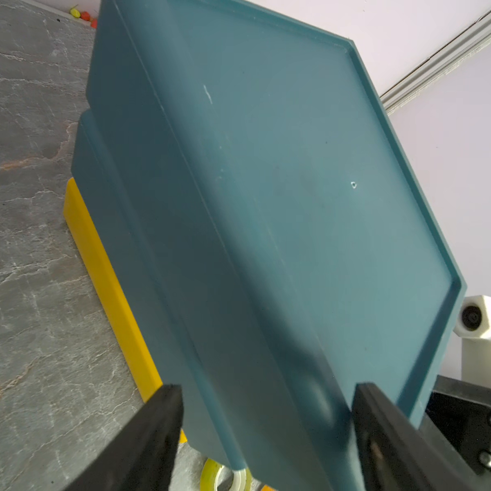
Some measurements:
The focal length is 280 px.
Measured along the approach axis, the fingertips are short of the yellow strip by 0.098 meters.
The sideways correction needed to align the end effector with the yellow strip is 0.102 meters left.
